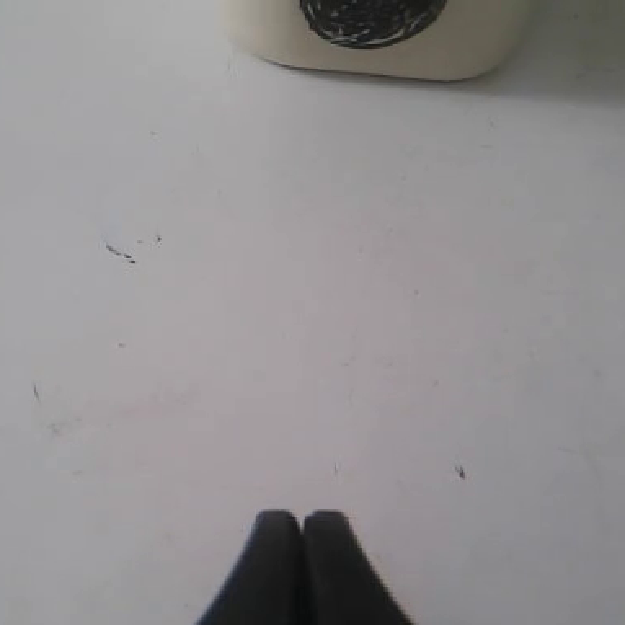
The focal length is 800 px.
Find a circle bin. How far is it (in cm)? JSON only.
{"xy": [374, 36], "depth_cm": 38.1}
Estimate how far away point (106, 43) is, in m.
0.408
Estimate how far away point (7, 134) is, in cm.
34.8
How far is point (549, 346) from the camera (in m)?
0.295
